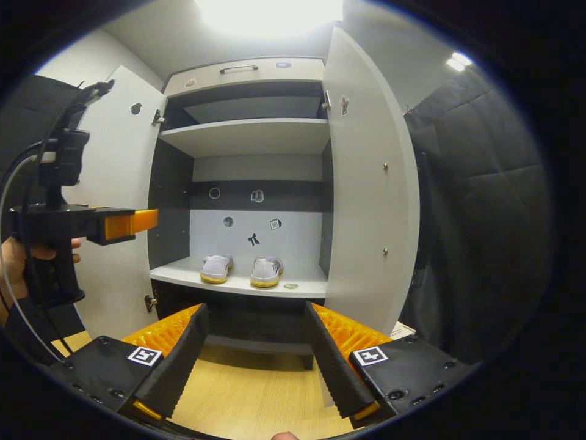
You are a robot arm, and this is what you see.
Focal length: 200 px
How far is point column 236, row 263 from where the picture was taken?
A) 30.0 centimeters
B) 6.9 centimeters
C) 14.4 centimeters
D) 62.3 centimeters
D) 62.3 centimeters
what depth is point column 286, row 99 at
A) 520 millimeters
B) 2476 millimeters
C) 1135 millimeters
A) 520 millimeters
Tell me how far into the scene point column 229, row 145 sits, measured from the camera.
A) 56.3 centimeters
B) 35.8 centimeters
A) 56.3 centimeters
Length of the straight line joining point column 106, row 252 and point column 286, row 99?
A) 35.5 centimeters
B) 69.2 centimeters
B) 69.2 centimeters
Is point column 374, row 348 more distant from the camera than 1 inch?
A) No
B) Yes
B) Yes
